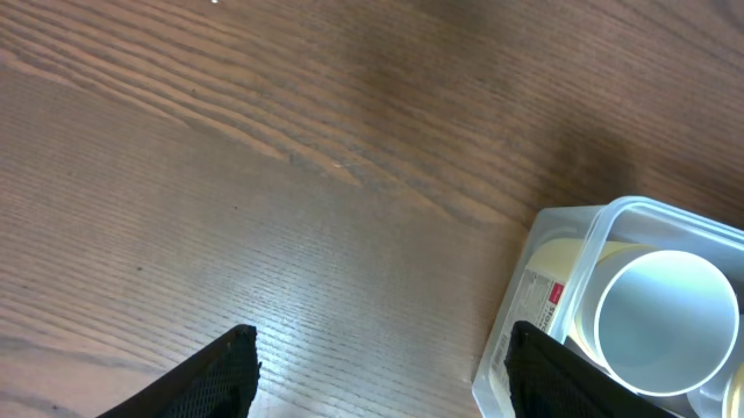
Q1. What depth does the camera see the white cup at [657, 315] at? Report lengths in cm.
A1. 23.0

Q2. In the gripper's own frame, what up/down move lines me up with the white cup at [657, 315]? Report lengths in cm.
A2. 8.7 down

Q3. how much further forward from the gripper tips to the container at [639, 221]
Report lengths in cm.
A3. 11.9

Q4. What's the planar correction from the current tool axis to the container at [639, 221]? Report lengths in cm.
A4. 15.2 to the right; 2.8 down

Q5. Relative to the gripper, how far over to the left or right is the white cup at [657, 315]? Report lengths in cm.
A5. 17.5 to the right

